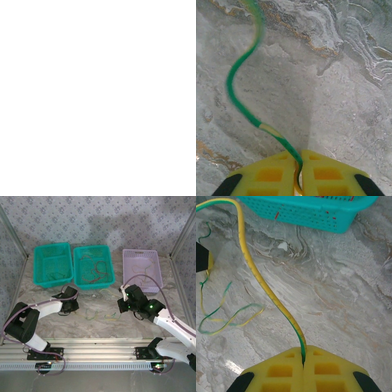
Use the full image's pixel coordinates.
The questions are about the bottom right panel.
The spot at pixel 380,279 lies at roughly 26.0 cm from the camera.
The distance from the spot at pixel 380,279 to the spot at pixel 317,304 is 11.4 cm.
From the spot at pixel 337,281 to the spot at pixel 383,314 it is 9.2 cm.
Between the spot at pixel 321,247 and the spot at pixel 383,314, the object deeper in the scene is the spot at pixel 321,247.
